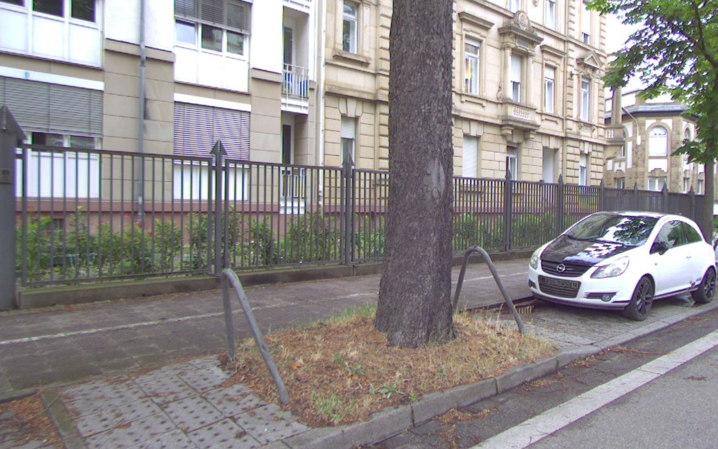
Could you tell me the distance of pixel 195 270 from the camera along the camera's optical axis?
26.8 ft

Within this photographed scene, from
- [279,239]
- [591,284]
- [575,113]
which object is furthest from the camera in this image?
[575,113]

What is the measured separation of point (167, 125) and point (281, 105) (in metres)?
3.44

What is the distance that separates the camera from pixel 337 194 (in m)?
9.83

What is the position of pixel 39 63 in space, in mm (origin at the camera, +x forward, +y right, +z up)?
(11811, -6911, 3358)

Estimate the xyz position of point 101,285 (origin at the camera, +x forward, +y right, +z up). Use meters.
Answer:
(7.24, -3.39, -0.77)

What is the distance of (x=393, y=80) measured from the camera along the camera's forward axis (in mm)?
4854

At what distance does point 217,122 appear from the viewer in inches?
570

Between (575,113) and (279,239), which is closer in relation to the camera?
(279,239)

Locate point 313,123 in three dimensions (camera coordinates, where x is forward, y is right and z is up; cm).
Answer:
(1636, -139, 299)

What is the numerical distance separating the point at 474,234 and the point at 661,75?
18.1 ft

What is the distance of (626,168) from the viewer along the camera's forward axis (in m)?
38.1

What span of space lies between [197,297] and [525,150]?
1919cm

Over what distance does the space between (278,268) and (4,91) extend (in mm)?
7325

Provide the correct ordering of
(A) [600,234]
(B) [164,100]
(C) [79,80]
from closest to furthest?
1. (A) [600,234]
2. (C) [79,80]
3. (B) [164,100]

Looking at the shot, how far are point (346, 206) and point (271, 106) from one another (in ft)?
21.9

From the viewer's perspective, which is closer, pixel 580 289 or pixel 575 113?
pixel 580 289

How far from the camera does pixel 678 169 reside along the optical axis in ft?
117

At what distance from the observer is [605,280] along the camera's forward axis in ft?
22.8

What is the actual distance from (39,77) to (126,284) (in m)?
6.99

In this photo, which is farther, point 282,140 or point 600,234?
point 282,140

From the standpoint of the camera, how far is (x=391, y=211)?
5.07 m

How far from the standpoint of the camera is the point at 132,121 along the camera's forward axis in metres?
13.1
